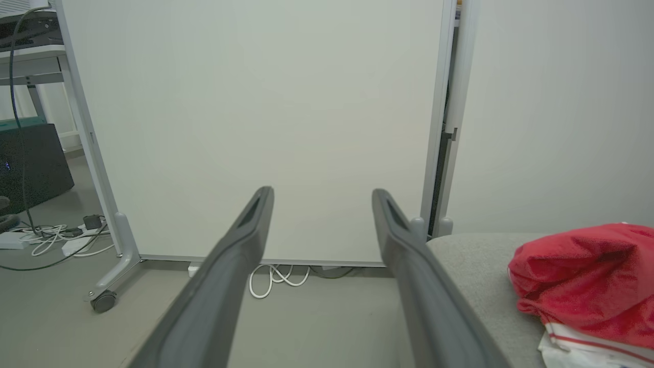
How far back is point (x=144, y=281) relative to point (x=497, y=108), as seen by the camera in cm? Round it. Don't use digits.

Twenty-four centimetres

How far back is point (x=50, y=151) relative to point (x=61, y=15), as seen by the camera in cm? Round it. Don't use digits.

Ninety-seven centimetres

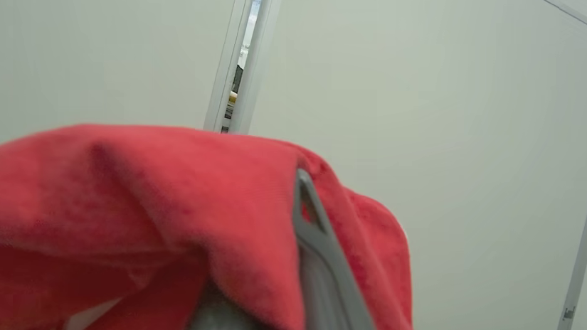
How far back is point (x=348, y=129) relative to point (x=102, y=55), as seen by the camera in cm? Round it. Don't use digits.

Seventeen centimetres

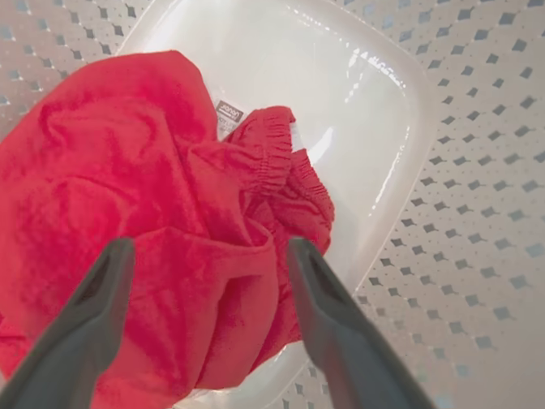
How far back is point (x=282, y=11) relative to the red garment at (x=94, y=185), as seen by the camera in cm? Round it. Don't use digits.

Eight centimetres

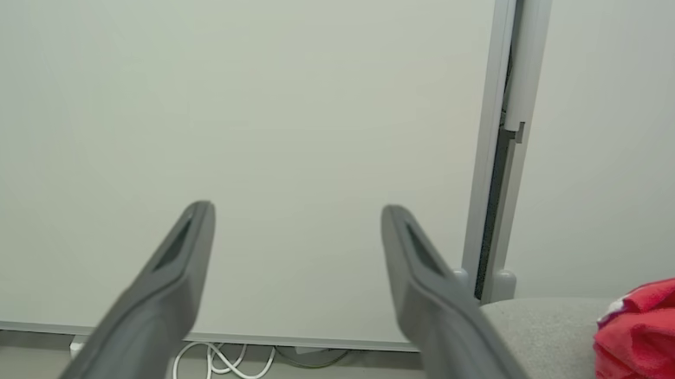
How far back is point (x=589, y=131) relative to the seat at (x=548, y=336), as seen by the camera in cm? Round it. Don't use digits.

Twenty-seven centimetres

